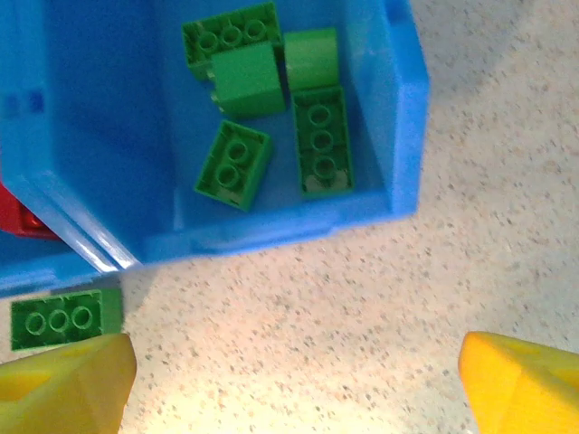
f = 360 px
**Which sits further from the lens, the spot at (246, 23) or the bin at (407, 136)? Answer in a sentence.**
Measured from the camera, the farther of the bin at (407, 136) and the spot at (246, 23) is the spot at (246, 23).

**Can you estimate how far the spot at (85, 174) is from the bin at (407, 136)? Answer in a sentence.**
The Euclidean distance from the bin at (407, 136) to the spot at (85, 174) measures 134mm.

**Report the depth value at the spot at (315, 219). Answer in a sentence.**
The depth of the spot at (315, 219) is 174mm.

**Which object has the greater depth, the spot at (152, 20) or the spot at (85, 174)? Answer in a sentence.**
For the spot at (152, 20) versus the spot at (85, 174), the deeper object is the spot at (152, 20).

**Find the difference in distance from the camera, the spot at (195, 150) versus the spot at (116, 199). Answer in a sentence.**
The spot at (195, 150) sits deeper in the scene than the spot at (116, 199), by 74mm.

